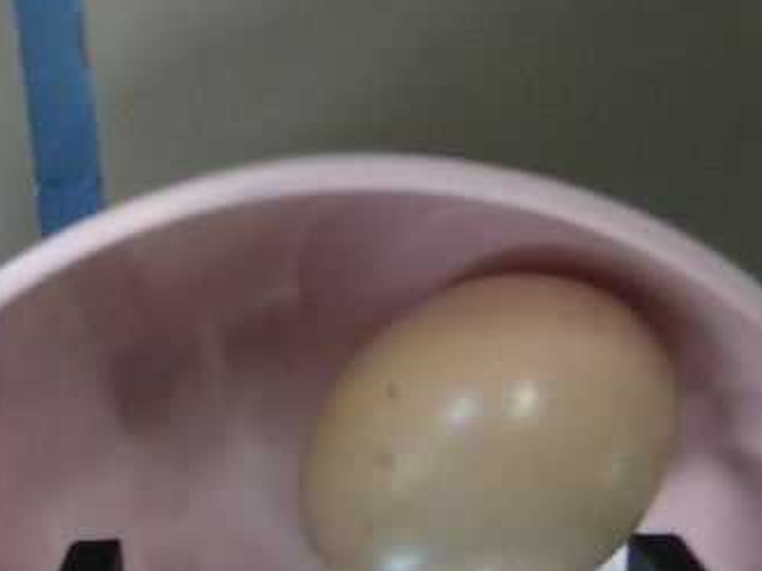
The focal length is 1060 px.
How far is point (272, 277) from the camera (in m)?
0.151
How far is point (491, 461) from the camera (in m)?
0.138
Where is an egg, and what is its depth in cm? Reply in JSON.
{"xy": [489, 454], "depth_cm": 13.8}
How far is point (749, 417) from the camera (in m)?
0.144
